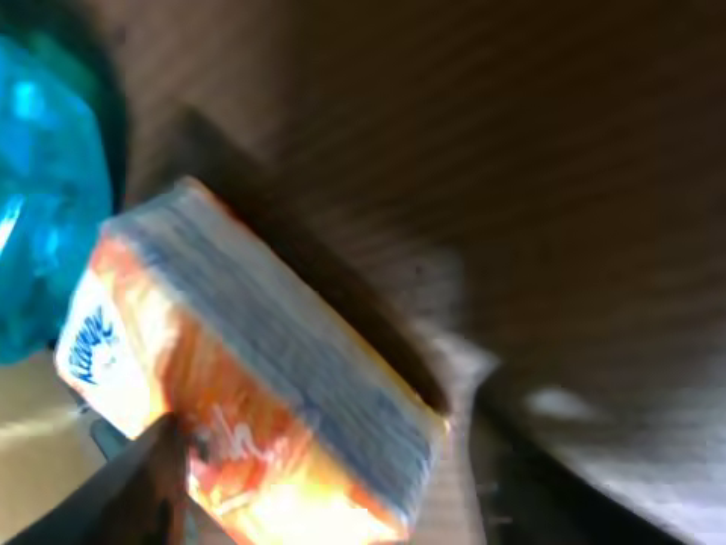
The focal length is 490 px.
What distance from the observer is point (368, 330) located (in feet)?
0.32

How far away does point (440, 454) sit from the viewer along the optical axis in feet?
0.34

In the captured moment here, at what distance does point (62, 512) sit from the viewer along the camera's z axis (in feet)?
0.19

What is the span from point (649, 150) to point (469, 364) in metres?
0.04

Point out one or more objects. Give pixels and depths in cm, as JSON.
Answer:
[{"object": "orange tissue pack", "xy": [244, 409], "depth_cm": 8.1}]

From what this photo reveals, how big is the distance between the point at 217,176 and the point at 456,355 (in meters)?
0.06

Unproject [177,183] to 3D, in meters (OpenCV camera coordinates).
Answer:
(-0.040, -0.019, 0.102)

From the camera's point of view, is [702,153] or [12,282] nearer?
[702,153]

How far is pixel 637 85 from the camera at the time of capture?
0.07 meters

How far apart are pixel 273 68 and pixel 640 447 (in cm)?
8.8

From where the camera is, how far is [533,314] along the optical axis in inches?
3.28

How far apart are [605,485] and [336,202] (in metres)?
0.07

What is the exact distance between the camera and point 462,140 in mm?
76

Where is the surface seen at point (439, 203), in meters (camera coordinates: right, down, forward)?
(0.012, -0.011, 0.081)

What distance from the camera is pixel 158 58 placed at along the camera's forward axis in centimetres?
8.9

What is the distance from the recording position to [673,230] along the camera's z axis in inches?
2.76

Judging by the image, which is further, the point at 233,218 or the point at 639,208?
the point at 233,218
